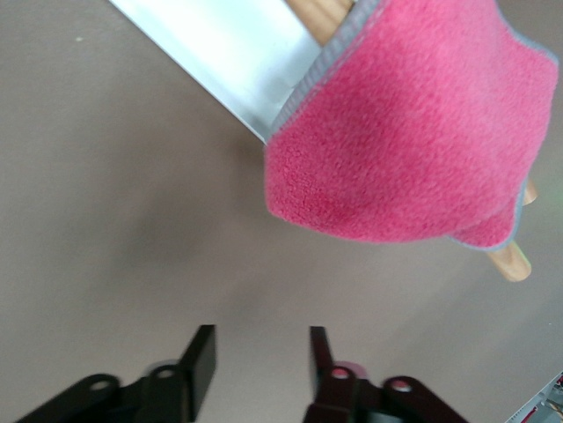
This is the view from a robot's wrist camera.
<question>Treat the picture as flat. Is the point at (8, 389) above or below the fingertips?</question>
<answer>below</answer>
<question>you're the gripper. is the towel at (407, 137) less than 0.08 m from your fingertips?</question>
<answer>no</answer>
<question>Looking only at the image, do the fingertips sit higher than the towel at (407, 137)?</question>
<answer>no</answer>
